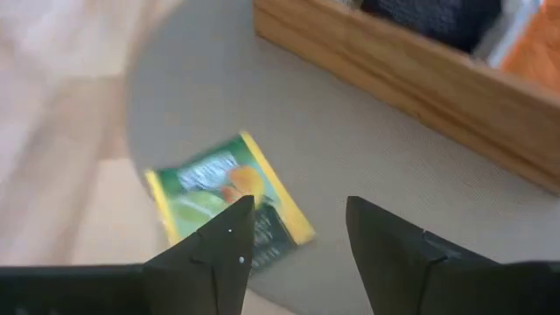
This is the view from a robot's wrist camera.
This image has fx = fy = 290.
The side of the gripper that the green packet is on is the left.
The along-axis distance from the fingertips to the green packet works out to 51 mm.
